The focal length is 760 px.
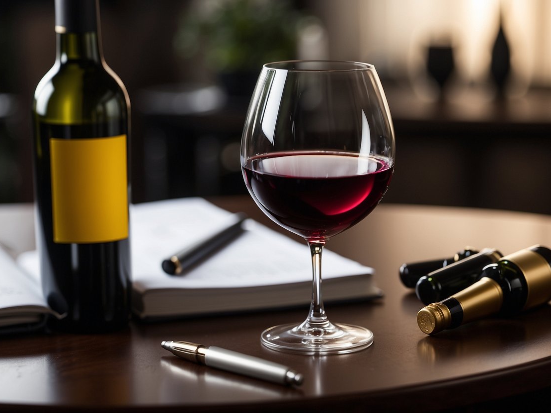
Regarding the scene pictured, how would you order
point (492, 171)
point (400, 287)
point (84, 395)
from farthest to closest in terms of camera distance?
point (492, 171) → point (400, 287) → point (84, 395)

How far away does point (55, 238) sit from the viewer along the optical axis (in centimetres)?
81

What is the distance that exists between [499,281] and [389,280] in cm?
21

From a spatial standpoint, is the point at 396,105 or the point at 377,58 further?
the point at 377,58

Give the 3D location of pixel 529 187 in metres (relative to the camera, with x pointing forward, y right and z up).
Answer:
(2.70, 0.90, 0.07)

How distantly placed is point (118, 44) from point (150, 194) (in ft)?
2.43

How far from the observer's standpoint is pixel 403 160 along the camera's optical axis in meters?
2.79

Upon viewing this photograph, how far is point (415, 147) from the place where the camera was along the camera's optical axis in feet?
9.08

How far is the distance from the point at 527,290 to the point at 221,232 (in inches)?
17.7

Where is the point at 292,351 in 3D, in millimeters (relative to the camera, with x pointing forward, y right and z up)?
(746, 17, -143)

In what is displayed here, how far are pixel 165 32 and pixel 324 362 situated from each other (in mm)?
3828

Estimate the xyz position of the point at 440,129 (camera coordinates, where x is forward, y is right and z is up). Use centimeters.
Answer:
(264, 57, 27)

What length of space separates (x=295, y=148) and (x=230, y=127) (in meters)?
2.10

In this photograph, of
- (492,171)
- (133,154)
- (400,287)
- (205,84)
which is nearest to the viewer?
(400,287)

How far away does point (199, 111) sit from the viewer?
2928mm

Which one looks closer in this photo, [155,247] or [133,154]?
[155,247]

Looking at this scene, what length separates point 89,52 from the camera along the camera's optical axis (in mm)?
790

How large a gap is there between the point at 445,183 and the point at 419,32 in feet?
5.64

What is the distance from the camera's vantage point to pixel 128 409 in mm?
619

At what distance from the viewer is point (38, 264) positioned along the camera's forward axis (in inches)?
40.5

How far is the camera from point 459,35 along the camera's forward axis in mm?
4099

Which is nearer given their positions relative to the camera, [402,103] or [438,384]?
[438,384]

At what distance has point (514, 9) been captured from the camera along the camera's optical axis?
3770mm
